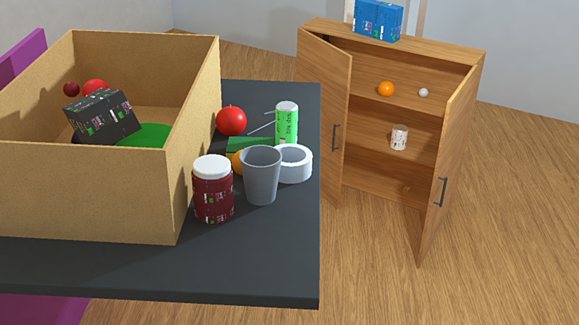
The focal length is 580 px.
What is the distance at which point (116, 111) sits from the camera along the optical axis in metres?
1.189

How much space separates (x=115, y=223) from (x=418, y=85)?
1.939 m

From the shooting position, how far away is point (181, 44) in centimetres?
155.9

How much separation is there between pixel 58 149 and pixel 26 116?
0.347 m

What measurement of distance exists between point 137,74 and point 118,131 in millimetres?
458

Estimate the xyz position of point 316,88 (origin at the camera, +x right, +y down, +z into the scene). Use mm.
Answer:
(84, -230, 1802)

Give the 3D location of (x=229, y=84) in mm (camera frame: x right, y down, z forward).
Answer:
(-187, -242, 1809)

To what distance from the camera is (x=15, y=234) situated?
3.812 ft

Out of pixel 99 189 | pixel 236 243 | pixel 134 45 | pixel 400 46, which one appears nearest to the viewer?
pixel 99 189

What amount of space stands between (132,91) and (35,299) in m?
0.746

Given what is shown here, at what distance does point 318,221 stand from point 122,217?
39.9 cm

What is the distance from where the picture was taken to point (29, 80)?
1.339 metres

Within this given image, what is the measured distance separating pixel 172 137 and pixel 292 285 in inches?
13.90

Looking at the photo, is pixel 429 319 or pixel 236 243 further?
pixel 429 319

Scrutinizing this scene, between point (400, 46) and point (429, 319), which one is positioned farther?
point (400, 46)

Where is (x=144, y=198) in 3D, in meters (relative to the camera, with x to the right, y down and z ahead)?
(-0.274, 0.068, 1.097)

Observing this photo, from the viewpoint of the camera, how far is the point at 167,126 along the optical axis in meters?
1.512

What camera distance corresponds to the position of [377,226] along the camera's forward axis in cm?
274.5

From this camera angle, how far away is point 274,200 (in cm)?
129.1

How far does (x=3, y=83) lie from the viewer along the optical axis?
1.576 metres

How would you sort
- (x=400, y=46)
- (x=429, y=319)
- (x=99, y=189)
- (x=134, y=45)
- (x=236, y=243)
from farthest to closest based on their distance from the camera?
(x=400, y=46) > (x=429, y=319) > (x=134, y=45) > (x=236, y=243) > (x=99, y=189)

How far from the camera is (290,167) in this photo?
1.326 metres
